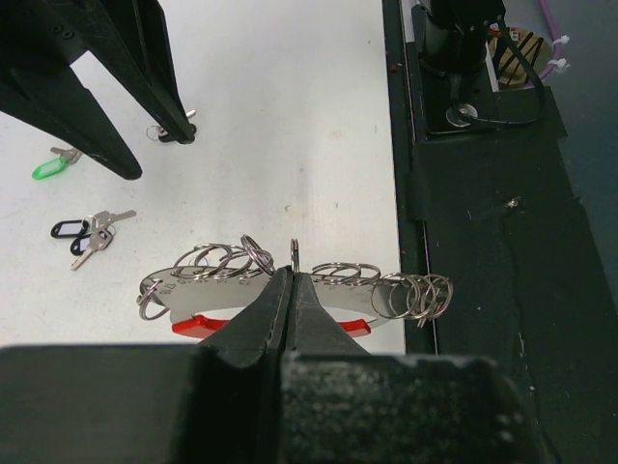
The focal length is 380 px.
- As seen in the photo, which lies farther from the camera: point column 136, row 56 or point column 107, row 327? Tell me briefly.
- Point column 107, row 327 is deeper.
- Which has the lower depth value, point column 422, row 210 or point column 50, row 62? Tell me briefly.
- Point column 50, row 62 is closer.
- depth of point column 257, row 306
Answer in inches. Tell me briefly.
- The depth is 4.1 inches.
- How do point column 183, row 197 and point column 498, row 260 compare, which is closer to the camera? Tell me briefly.
- Point column 498, row 260 is closest.
- Distance between point column 422, row 210 and point column 183, row 197 please
Answer in inches. Tell me briefly.
- It comes to 9.8 inches.
